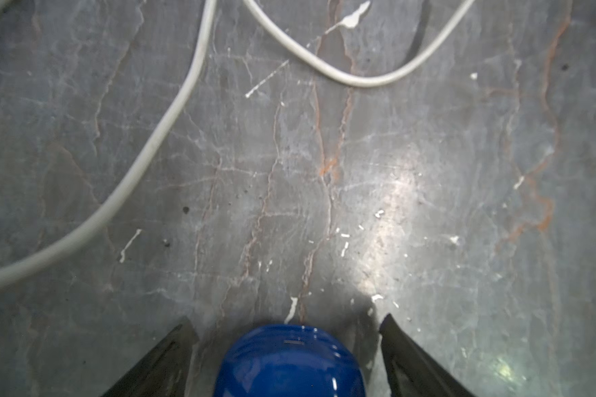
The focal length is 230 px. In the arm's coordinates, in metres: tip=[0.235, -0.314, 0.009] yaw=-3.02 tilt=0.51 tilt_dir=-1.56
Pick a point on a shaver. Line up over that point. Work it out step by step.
Shaver: pixel (288, 366)
Going straight down, the gripper lands at: (284, 334)
Gap right in the image ≈ 0.000 m
Gap up in the image ≈ -0.002 m
Image right, in the arm's axes = (cos(yaw), sin(yaw)) = (cos(-3.02), sin(-3.02)) = (-0.993, -0.121)
Image up, in the arm's axes = (-sin(yaw), cos(yaw)) = (0.121, -0.993)
Move = gap right × image right + gap up × image up = 0.000 × (-0.993, -0.121) + (-0.002) × (0.121, -0.993) = (0.000, 0.002) m
New position = tip + move = (0.235, -0.314) + (0.000, 0.002) = (0.235, -0.312) m
Length of the move = √(0.000² + 0.002²) = 0.002 m
Lined up before the move (within 0.02 m)? 0.002 < 0.02, so yes
